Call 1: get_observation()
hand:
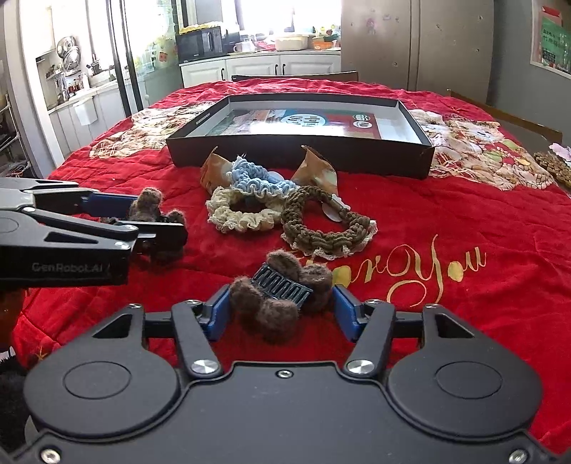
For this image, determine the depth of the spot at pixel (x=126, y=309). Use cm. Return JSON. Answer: {"estimate_cm": 7.7}
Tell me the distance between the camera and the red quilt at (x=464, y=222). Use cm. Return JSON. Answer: {"estimate_cm": 21.0}
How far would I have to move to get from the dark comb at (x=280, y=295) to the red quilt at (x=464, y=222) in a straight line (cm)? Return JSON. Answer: {"estimate_cm": 19.2}
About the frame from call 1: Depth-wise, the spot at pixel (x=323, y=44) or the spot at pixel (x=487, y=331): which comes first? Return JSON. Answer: {"estimate": "spot at pixel (x=487, y=331)"}
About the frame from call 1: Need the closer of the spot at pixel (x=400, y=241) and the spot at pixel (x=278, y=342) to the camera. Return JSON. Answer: {"estimate": "spot at pixel (x=278, y=342)"}
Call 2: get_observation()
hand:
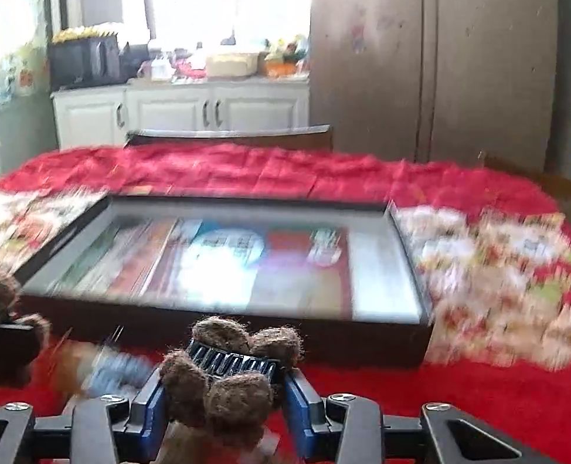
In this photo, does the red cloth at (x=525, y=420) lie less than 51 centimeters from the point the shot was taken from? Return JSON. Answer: {"estimate": true}
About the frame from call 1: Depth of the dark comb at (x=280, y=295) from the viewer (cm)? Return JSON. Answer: {"estimate_cm": 13.5}
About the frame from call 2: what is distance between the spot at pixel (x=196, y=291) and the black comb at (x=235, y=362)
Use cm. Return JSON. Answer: {"estimate_cm": 22.9}
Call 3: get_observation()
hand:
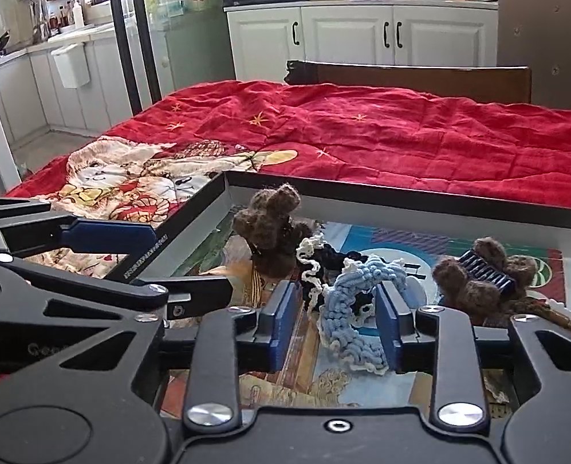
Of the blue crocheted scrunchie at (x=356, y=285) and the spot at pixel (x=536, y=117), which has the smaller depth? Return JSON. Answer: {"estimate": "blue crocheted scrunchie at (x=356, y=285)"}
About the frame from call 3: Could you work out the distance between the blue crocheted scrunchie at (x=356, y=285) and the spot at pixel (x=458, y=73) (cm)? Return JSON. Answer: {"estimate_cm": 58.5}
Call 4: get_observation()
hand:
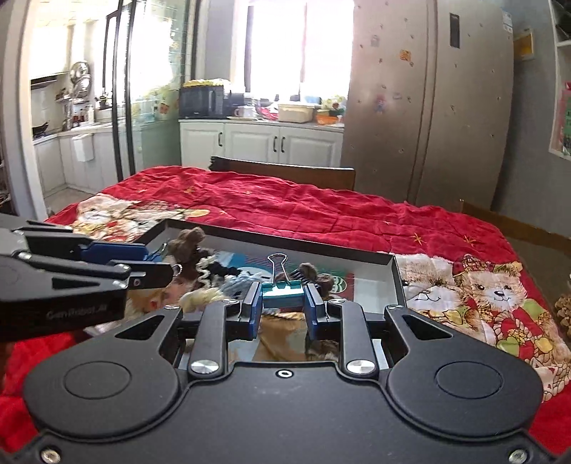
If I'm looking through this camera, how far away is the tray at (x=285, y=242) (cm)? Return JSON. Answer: {"estimate_cm": 33.1}
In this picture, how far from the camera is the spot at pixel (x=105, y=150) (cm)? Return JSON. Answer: {"estimate_cm": 213.2}
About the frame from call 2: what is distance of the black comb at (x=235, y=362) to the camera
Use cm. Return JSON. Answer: {"estimate_cm": 13.2}
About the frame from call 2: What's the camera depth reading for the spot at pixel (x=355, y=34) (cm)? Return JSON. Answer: {"estimate_cm": 137.4}
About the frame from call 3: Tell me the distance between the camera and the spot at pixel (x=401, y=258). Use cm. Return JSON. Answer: {"estimate_cm": 28.0}
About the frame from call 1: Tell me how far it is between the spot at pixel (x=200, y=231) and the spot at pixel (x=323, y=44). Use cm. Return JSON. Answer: {"estimate_cm": 198.6}
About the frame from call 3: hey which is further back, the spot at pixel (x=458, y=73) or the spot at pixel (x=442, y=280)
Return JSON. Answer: {"estimate": "spot at pixel (x=458, y=73)"}
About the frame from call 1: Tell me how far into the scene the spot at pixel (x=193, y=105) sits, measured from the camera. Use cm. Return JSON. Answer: {"estimate_cm": 57.8}
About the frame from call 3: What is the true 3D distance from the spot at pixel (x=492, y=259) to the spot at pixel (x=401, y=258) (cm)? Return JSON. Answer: {"estimate_cm": 6.7}
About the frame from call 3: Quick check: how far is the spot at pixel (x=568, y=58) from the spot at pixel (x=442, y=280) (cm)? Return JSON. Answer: {"estimate_cm": 120.3}
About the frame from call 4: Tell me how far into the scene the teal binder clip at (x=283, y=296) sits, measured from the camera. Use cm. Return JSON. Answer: {"estimate_cm": 12.7}
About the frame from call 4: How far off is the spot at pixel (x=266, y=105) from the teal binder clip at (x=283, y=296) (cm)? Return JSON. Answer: {"estimate_cm": 215.0}
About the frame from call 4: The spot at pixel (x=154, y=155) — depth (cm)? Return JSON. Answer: {"estimate_cm": 198.8}
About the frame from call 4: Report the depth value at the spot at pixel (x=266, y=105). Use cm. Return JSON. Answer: {"estimate_cm": 201.6}
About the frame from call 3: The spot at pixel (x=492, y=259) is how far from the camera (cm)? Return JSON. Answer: {"estimate_cm": 22.7}
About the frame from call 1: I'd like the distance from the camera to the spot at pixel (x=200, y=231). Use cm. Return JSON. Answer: {"estimate_cm": 21.9}
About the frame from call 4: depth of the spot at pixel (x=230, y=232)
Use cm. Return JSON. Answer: {"estimate_cm": 34.5}
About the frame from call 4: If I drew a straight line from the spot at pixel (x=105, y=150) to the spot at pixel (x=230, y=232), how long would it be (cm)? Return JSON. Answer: {"estimate_cm": 258.6}
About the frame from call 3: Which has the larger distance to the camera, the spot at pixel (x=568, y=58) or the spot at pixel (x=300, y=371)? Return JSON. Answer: {"estimate": "spot at pixel (x=568, y=58)"}
